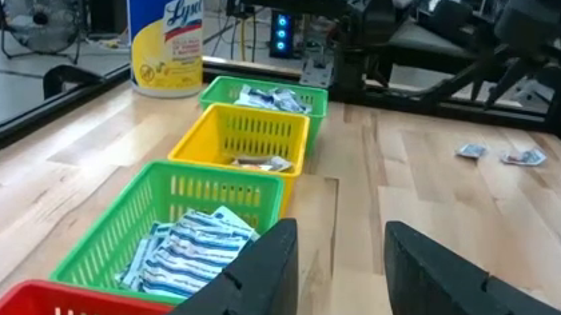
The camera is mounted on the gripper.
Q1. The spot at pixel <496, 258> and the spot at pixel <134, 203>: which is further from the camera?
A1. spot at pixel <496, 258>

Q2. The spot at pixel <52, 180> and the spot at pixel <183, 115>: which is further from the camera?
A2. spot at pixel <183, 115>

Q3. The spot at pixel <194, 128> and the spot at pixel <114, 26>: which is further from the camera?
A3. spot at pixel <114, 26>

Q4. How far away from the viewer does the spot at pixel <119, 218> sit in centimeters? Round it. Leave out the unit.
A4. 32

Q5. What is the true 3D distance from the spot at pixel <496, 258> to the spot at pixel <114, 26> in centimeters? Round it. Leave out the unit.
A5. 363

Q6. distance from the spot at pixel <183, 115> to the spot at pixel <194, 128> in centimeters? Round it. Leave out the unit.
A6. 17

